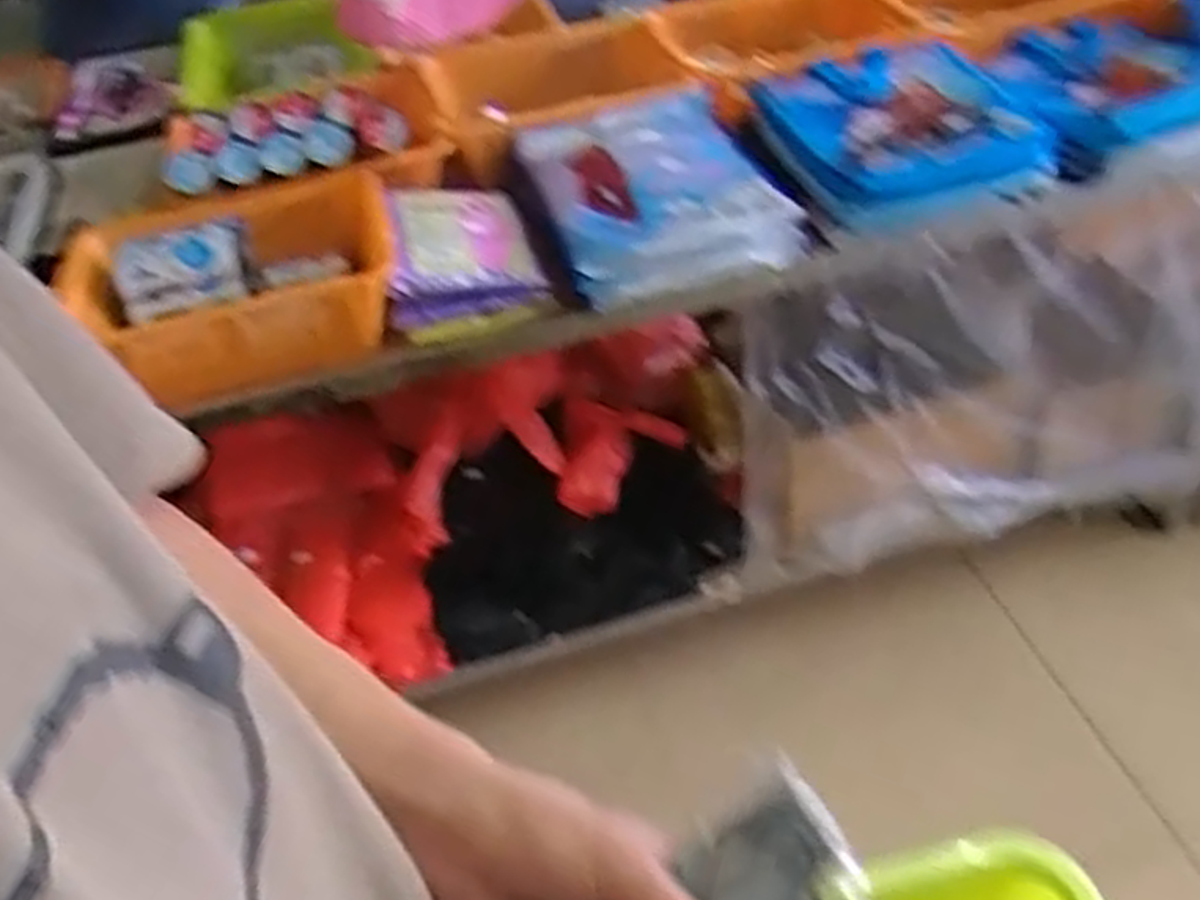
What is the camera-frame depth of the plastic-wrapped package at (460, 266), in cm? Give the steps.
Edges: (388, 288), (551, 289)
Actual span parallel to the image plane: about 20.5 cm
Apparent span = sqrt((551 - 388)^2 + (289 - 288)^2) = 163 px
Focal length: about 1110 px
Depth = focal length * actual span / apparent span = 1110 * 20.5 / 163 = 139.6 cm
